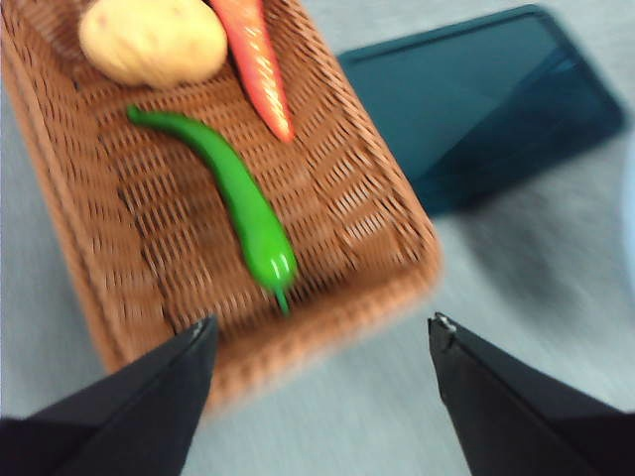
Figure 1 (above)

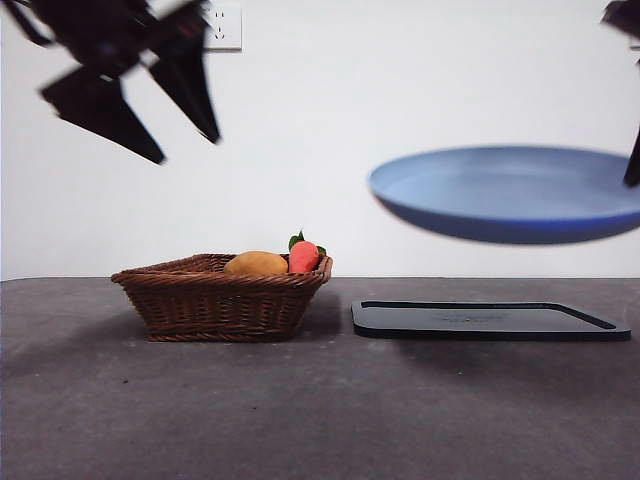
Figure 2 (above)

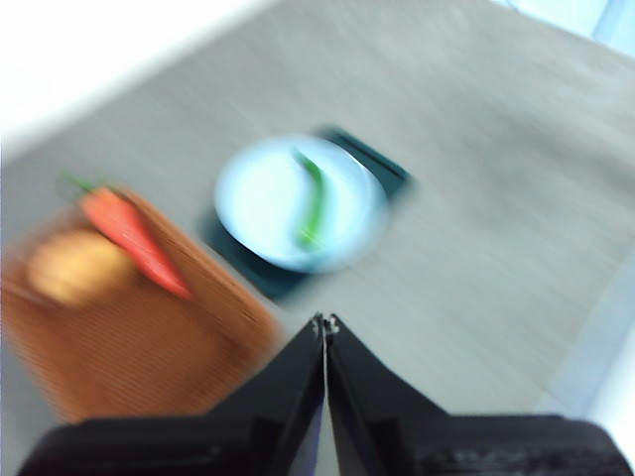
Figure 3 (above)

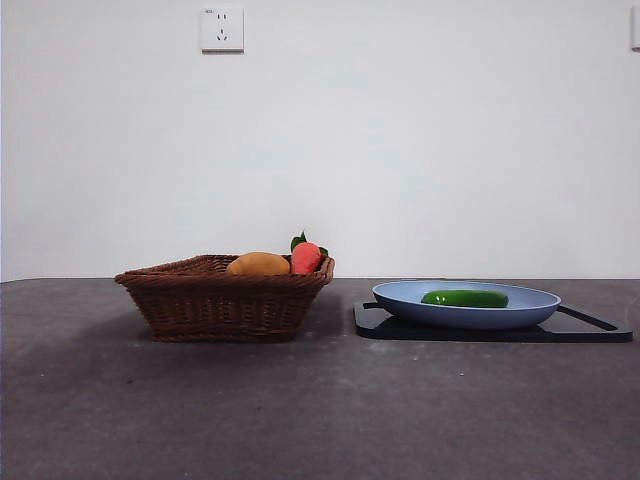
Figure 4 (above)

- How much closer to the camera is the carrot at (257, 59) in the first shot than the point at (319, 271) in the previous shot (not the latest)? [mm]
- 233 millimeters
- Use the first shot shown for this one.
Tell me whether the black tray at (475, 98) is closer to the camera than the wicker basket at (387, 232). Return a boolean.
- false
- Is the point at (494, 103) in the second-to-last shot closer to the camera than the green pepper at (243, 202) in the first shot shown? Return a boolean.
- false
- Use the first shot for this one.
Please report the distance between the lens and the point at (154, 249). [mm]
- 290 millimeters
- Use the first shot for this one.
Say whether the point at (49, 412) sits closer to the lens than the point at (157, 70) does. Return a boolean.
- true
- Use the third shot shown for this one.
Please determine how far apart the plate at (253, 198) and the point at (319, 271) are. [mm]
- 148 millimeters
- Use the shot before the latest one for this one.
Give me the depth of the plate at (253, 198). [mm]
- 618 millimeters
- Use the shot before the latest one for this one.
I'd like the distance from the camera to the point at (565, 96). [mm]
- 730 millimeters
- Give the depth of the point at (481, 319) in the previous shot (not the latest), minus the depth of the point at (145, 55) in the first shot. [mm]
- 223 millimeters
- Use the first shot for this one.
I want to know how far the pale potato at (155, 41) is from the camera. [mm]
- 288 millimeters
